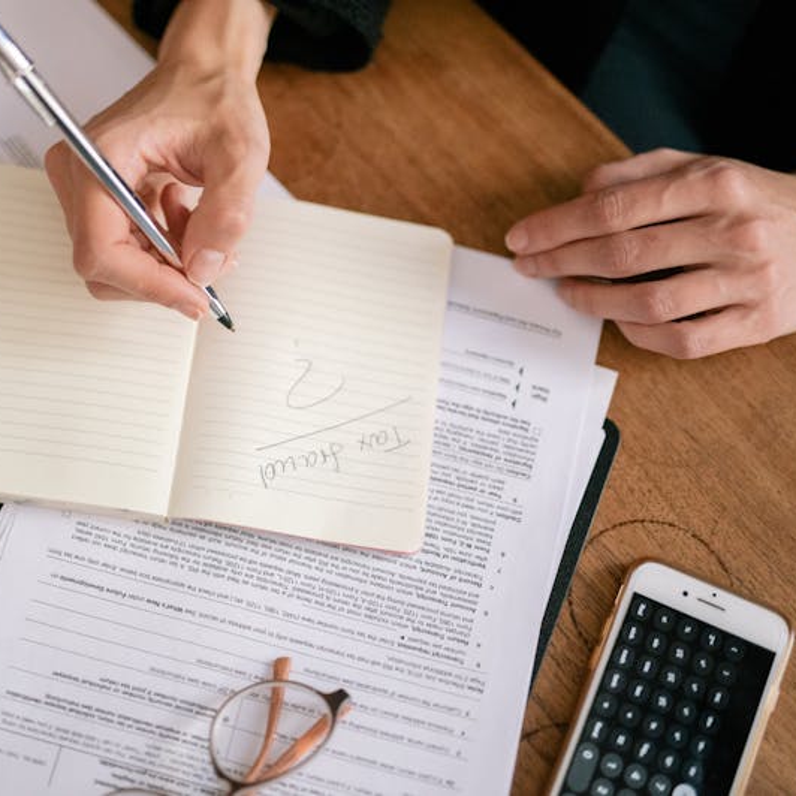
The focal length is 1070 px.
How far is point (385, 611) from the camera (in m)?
0.41
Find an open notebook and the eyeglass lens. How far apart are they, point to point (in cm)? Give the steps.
Open notebook: pixel (204, 380), depth ≈ 42.3 cm
Eyeglass lens: pixel (268, 730), depth ≈ 38.9 cm
Offset across the image ≈ 13.0 cm
Depth offset = 42.3 − 38.9 = 3.4 cm
Straight-line distance = √(offset across the image² + depth offset²) = √(13.0² + 3.4²) = 13.4 cm
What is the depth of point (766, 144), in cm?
53.7
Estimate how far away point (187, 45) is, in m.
0.44
